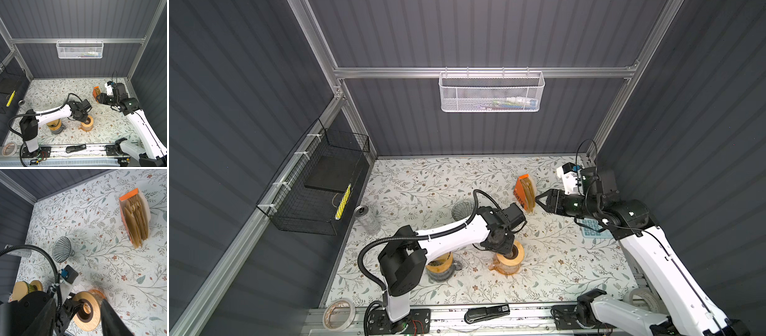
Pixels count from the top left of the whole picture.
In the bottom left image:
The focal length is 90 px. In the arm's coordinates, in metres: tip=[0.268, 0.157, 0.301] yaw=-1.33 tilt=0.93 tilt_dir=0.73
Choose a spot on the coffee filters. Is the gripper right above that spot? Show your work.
Coffee filters: pixel (136, 222)
Spot straight below the gripper: (121, 288)
Gap right in the image ≈ 0.078 m
Gap up in the image ≈ 0.174 m
Image right, in the arm's axes = (cos(yaw), sin(yaw)) = (cos(-1.33), sin(-1.33)) = (0.238, -0.971)
Image up, in the arm's axes = (-sin(yaw), cos(yaw)) = (0.971, 0.238)
Move = gap right × image right + gap up × image up = 0.078 × (0.238, -0.971) + 0.174 × (0.971, 0.238) = (0.188, -0.034) m
Target = tip + move = (0.268, 0.157) + (0.188, -0.034) = (0.456, 0.123) m
Distance to move = √(0.188² + (-0.034)²) = 0.191 m
Lined up (within 0.02 m)? 0.191 ≥ 0.02, so no
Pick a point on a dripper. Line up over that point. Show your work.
Dripper: pixel (61, 249)
Spot straight below the gripper: (121, 288)
Gap right in the image ≈ -0.240 m
Gap up in the image ≈ 0.168 m
Image right, in the arm's axes = (cos(yaw), sin(yaw)) = (cos(-1.33), sin(-1.33)) = (0.238, -0.971)
Image up, in the arm's axes = (-sin(yaw), cos(yaw)) = (0.971, 0.238)
Move = gap right × image right + gap up × image up = -0.240 × (0.238, -0.971) + 0.168 × (0.971, 0.238) = (0.106, 0.273) m
Target = tip + move = (0.268, 0.157) + (0.106, 0.273) = (0.374, 0.430) m
Distance to move = √(0.106² + 0.273²) = 0.293 m
Lined up before moving (within 0.02 m)? 0.293 ≥ 0.02, so no
